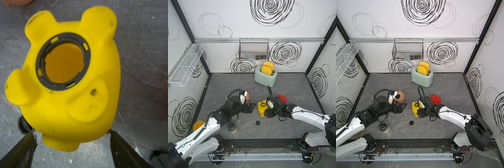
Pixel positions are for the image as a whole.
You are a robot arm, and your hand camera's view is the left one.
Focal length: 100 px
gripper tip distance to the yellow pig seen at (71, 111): 51 mm
